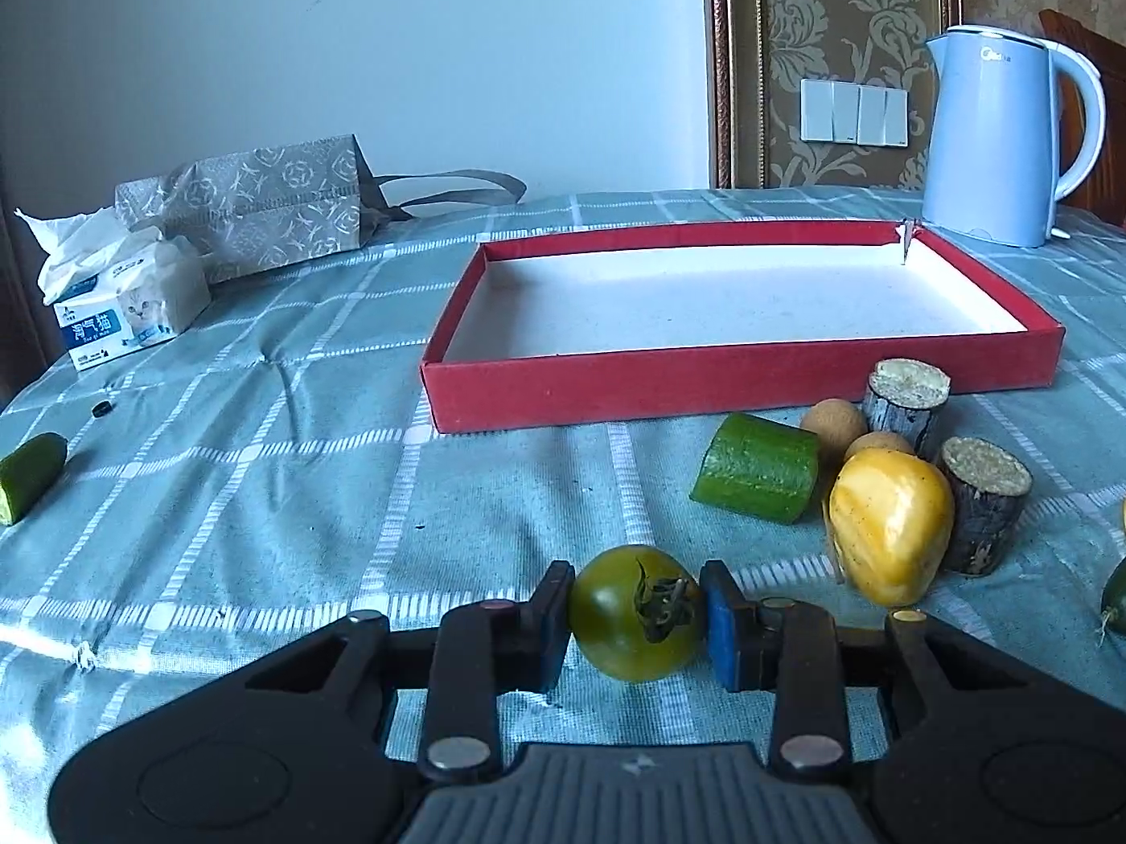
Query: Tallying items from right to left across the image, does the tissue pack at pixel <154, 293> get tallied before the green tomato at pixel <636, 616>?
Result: no
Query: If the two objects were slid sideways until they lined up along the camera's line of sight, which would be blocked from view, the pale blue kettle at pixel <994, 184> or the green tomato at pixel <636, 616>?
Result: the pale blue kettle
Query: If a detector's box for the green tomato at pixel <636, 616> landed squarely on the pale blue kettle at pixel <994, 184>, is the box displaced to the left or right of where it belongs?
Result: right
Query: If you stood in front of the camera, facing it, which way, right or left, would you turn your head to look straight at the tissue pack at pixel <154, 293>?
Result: right
